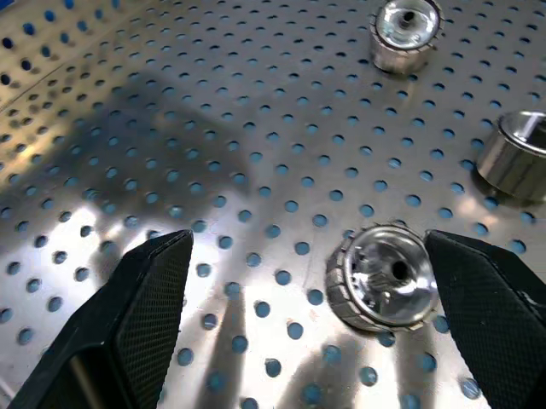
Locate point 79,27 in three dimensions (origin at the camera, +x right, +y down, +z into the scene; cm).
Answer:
(-12.7, -12.1, 22.0)

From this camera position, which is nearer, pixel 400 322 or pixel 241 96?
pixel 400 322

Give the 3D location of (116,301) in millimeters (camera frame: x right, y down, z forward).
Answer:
(-29, 18, 64)

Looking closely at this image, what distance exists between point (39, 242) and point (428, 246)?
16.6 centimetres

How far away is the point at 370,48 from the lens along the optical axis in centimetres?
20.1

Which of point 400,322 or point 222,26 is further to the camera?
point 222,26

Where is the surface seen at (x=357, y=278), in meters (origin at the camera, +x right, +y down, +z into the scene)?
(0.032, 0.026, 0.121)

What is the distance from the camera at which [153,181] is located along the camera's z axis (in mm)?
168

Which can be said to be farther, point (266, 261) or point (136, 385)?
point (266, 261)

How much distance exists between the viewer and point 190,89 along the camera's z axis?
198mm

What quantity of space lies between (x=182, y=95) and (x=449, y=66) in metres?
0.156

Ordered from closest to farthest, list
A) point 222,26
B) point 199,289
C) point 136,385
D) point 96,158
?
point 136,385 → point 199,289 → point 96,158 → point 222,26

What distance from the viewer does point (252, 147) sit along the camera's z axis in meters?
0.173

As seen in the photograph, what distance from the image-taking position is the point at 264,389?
11.9 cm

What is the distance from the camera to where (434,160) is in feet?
0.526

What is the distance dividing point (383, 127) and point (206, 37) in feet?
0.438

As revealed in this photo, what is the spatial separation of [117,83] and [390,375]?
212 millimetres

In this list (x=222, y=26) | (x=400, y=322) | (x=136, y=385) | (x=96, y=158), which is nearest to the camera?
(x=136, y=385)

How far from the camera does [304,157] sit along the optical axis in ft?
0.547

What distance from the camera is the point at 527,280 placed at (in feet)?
0.222

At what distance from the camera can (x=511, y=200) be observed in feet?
0.483

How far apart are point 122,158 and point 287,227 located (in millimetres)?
97

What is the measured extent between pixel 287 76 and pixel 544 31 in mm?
159
